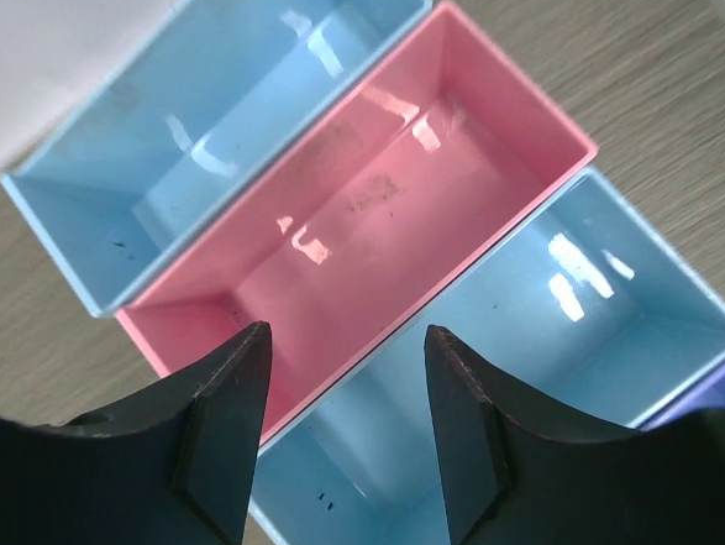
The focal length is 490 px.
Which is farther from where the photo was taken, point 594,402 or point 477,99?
point 477,99

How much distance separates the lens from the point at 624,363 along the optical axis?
19.3 centimetres

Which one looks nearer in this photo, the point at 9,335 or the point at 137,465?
the point at 137,465

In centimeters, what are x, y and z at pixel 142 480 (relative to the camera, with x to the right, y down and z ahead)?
(-2.9, 2.7, 6.2)

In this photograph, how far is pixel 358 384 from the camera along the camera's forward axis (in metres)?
0.241

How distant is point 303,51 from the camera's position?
0.249 meters

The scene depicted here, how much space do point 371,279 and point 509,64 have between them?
116 mm

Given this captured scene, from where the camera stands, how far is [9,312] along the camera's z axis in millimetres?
276

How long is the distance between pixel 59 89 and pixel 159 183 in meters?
0.076

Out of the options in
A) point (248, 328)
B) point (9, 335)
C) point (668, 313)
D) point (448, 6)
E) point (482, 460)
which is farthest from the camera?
point (9, 335)

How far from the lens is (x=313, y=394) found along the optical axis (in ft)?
0.562

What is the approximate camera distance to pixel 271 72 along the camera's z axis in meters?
0.252

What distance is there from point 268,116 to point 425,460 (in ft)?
0.625

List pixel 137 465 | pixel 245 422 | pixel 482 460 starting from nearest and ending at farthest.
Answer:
pixel 137 465
pixel 482 460
pixel 245 422

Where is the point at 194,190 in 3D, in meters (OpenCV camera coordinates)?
(-0.090, -0.043, 0.257)

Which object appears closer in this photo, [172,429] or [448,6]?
[172,429]

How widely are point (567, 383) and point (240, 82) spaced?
215mm

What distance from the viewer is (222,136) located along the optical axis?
25.5 cm

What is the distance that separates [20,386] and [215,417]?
0.251 m

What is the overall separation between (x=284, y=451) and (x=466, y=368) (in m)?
0.134

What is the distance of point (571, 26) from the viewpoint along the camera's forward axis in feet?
0.754

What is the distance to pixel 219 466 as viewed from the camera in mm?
95

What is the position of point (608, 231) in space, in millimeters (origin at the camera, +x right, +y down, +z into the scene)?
(92, -15, 183)
